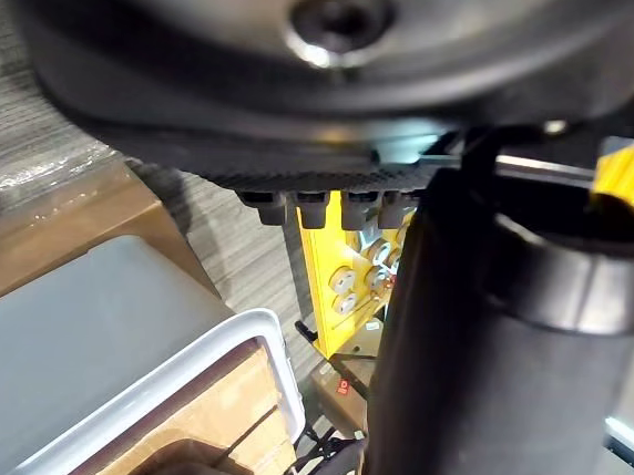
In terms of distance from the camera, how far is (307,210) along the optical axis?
151 mm

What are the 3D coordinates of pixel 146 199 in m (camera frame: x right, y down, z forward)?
(-0.284, -0.062, 0.574)

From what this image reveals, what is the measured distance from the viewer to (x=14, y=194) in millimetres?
611

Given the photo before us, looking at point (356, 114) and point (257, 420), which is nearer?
point (356, 114)

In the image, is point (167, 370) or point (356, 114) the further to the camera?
point (167, 370)

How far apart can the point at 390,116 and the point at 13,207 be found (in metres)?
0.79

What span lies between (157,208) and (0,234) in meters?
0.24

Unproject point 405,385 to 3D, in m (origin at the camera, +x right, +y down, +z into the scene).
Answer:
(0.016, 0.027, 0.059)

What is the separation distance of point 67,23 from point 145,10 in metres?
0.01

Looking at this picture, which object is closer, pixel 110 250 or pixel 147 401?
pixel 147 401

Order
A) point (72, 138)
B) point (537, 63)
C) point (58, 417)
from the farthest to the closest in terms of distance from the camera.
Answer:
point (72, 138) > point (58, 417) > point (537, 63)

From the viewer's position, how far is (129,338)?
14.71 inches

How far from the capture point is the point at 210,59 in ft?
0.15

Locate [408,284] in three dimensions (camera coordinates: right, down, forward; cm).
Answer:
(1.7, 0.9, 5.9)

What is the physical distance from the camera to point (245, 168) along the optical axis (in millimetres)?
63

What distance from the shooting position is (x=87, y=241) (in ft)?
1.71

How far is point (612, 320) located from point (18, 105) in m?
0.77

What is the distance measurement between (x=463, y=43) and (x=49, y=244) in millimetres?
642

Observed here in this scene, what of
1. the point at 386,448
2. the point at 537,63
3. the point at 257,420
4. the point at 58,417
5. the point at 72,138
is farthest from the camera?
the point at 72,138

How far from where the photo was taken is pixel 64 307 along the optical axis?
1.413 ft

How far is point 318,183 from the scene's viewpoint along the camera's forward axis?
7.8 cm

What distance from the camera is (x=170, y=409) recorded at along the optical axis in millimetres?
329

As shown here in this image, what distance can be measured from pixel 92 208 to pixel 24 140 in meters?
0.18
